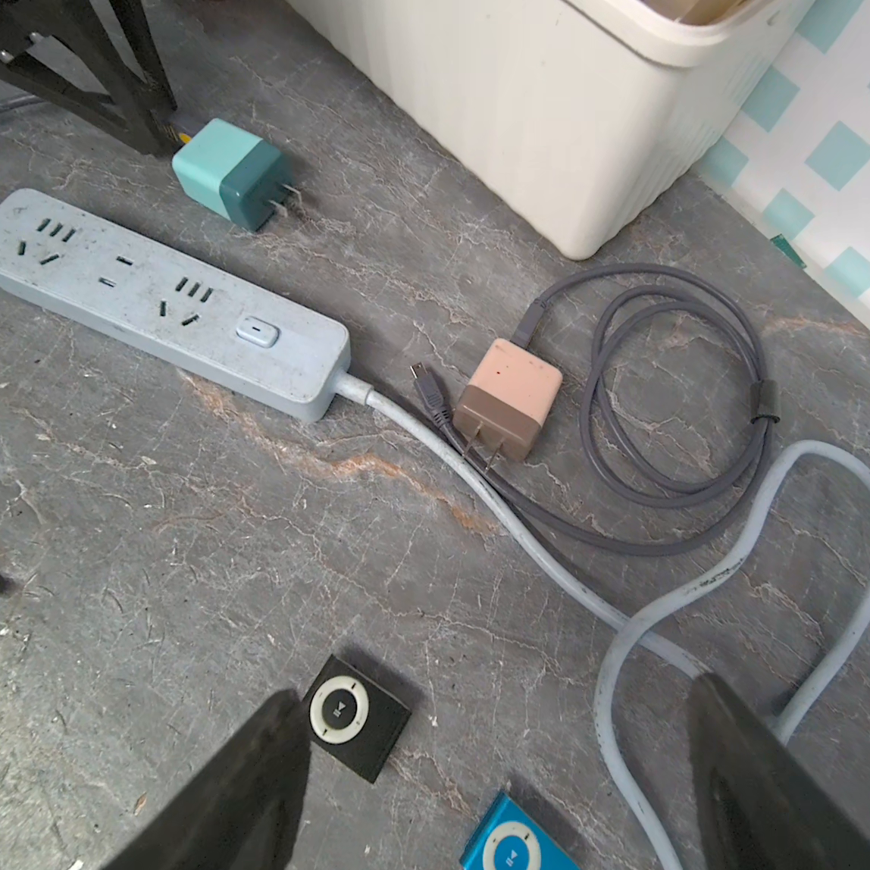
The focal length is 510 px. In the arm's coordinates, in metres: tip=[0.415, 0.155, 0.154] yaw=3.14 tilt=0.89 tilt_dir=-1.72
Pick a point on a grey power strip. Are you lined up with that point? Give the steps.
Grey power strip: pixel (61, 257)
Spot straight below the gripper: (432, 703)
Gap right in the image ~ -0.183 m
Gap up in the image ~ 0.175 m
Image right, in the arm's axes = (cos(yaw), sin(yaw)) = (cos(3.14), sin(3.14)) = (-1.000, 0.002)
Image up, in the arm's axes = (-sin(yaw), cos(yaw)) = (-0.002, -1.000)
Move = gap right * image right + gap up * image up = -0.183 * (-1.000, 0.002) + 0.175 * (-0.002, -1.000) = (0.183, -0.175) m
Target = tip + move = (0.415, 0.155) + (0.183, -0.175) = (0.598, -0.020) m
Distance to move = sqrt(0.183**2 + (-0.175)**2) = 0.253 m
Lined up (within 0.02 m)? 0.253 >= 0.02, so no
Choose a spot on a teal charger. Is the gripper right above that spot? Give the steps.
Teal charger: pixel (233, 172)
Spot straight below the gripper: (432, 703)
Gap right in the image ~ -0.118 m
Gap up in the image ~ 0.234 m
Image right, in the arm's axes = (cos(yaw), sin(yaw)) = (cos(3.14), sin(3.14)) = (-1.000, 0.002)
Image up, in the arm's axes = (-sin(yaw), cos(yaw)) = (-0.002, -1.000)
Move = gap right * image right + gap up * image up = -0.118 * (-1.000, 0.002) + 0.234 * (-0.002, -1.000) = (0.118, -0.234) m
Target = tip + move = (0.415, 0.155) + (0.118, -0.234) = (0.533, -0.079) m
Distance to move = sqrt(0.118**2 + (-0.234)**2) = 0.262 m
Lined up (within 0.02 m)? 0.262 >= 0.02, so no
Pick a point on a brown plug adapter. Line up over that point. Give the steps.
Brown plug adapter: pixel (510, 392)
Spot straight below the gripper: (432, 703)
Gap right in the image ~ 0.029 m
Gap up in the image ~ 0.128 m
Image right, in the arm's axes = (cos(yaw), sin(yaw)) = (cos(3.14), sin(3.14)) = (-1.000, 0.002)
Image up, in the arm's axes = (-sin(yaw), cos(yaw)) = (-0.002, -1.000)
Move = gap right * image right + gap up * image up = 0.029 * (-1.000, 0.002) + 0.128 * (-0.002, -1.000) = (-0.029, -0.128) m
Target = tip + move = (0.415, 0.155) + (-0.029, -0.128) = (0.386, 0.027) m
Distance to move = sqrt((-0.029)**2 + (-0.128)**2) = 0.131 m
Lined up already (within 0.02 m)? 0.131 >= 0.02, so no
